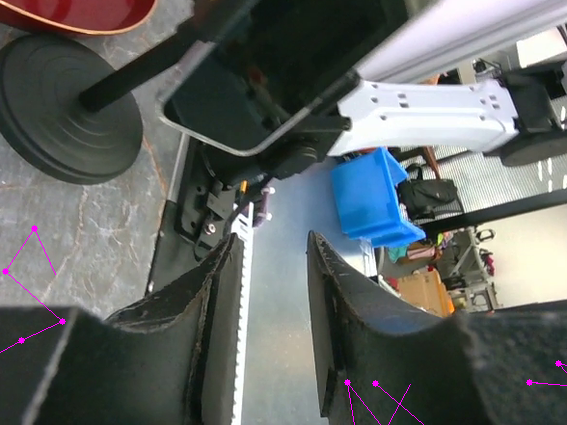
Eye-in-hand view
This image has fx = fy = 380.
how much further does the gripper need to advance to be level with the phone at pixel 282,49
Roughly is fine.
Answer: approx. 10 cm
